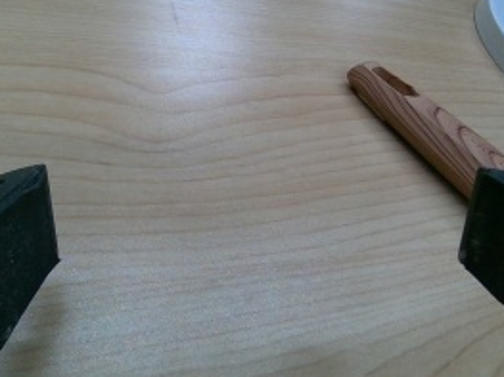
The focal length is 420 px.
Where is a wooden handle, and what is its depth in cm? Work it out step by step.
Location: (426, 125)
Edge pixels: (415, 149), (446, 110)
Size in pixels = √((446 − 415)² + (149 − 110)²) = 50 px
Physical size ≈ 1.9 cm
Distance = focal length × physical size ÷ size in pixels = 420 × 1.9 ÷ 50 = 16.0 cm
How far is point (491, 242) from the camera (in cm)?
7.3
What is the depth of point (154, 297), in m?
0.112
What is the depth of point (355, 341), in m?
0.116
